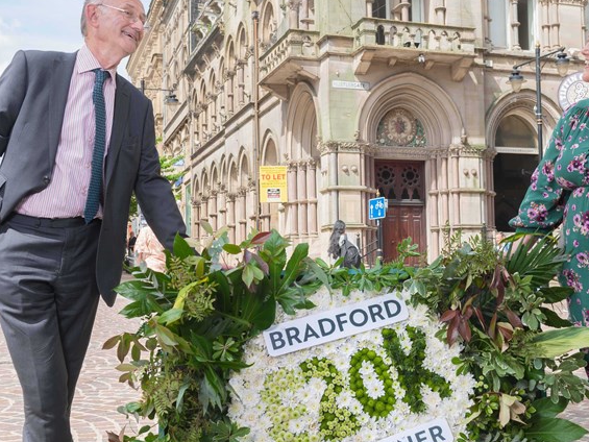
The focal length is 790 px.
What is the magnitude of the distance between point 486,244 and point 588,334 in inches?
21.8

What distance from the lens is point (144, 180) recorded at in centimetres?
390

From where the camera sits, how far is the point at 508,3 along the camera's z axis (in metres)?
31.2

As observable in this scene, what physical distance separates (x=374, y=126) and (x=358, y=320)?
25.6 meters

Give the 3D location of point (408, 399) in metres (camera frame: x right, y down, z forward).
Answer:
(0.49, 0.77, 3.36)

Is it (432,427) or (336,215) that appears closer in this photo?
(432,427)

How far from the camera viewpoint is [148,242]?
7.24 metres

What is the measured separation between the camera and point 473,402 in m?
3.33

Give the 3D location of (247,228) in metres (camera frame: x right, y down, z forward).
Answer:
(-2.22, 0.38, 38.49)

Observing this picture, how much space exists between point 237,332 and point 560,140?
178cm

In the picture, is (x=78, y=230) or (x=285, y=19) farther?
(x=285, y=19)

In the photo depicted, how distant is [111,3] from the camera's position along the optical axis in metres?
3.66

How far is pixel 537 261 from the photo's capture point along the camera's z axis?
335 centimetres

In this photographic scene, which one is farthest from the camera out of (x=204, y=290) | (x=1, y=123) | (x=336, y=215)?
(x=336, y=215)

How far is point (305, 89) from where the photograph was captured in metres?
29.3

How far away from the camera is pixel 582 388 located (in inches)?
127

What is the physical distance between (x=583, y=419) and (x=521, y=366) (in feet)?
10.5

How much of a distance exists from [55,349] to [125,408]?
50 centimetres

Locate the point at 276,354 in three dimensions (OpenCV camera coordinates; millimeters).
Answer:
(-72, 554, 3297)

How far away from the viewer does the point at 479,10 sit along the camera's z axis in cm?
2966

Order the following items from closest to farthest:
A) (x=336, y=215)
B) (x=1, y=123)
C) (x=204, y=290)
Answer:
(x=204, y=290), (x=1, y=123), (x=336, y=215)

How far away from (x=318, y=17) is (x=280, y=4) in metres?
4.00

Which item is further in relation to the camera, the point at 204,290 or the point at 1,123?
the point at 1,123
